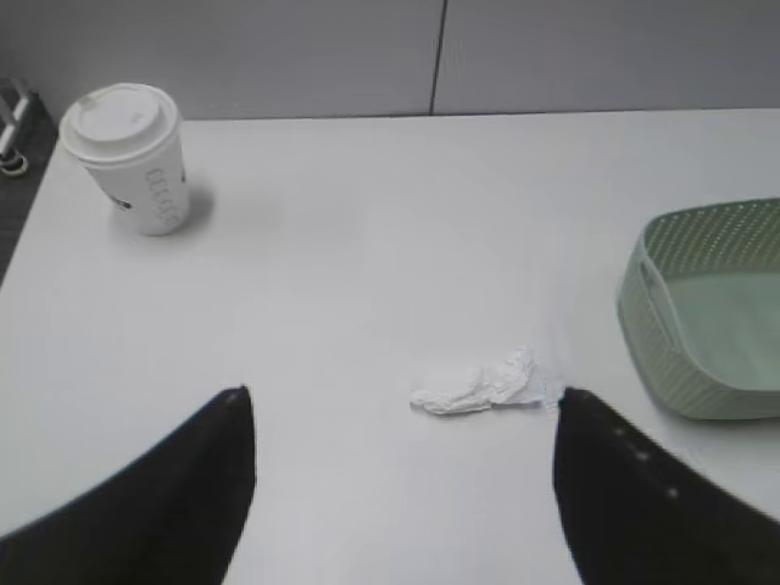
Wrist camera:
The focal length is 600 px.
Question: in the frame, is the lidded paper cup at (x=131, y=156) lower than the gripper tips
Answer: no

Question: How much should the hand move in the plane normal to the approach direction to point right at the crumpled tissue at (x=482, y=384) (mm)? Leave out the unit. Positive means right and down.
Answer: (+65, +169)

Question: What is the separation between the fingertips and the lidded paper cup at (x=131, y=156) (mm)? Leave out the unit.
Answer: 400

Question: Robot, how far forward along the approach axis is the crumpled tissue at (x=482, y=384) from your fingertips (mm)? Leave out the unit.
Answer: 304

